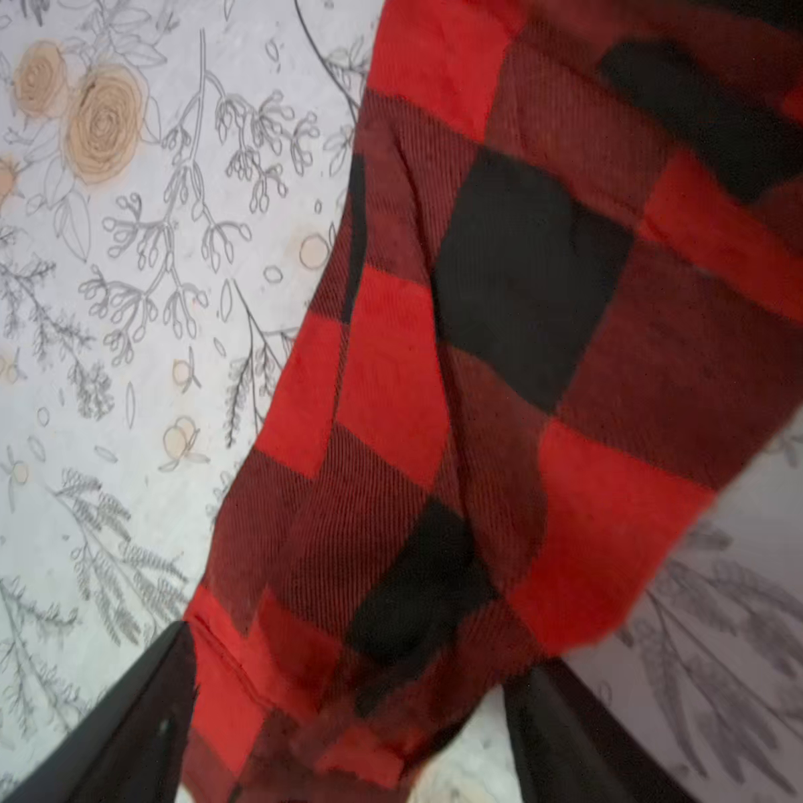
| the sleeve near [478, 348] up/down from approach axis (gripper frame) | 5.0 centimetres up |
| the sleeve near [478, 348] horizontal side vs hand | right |
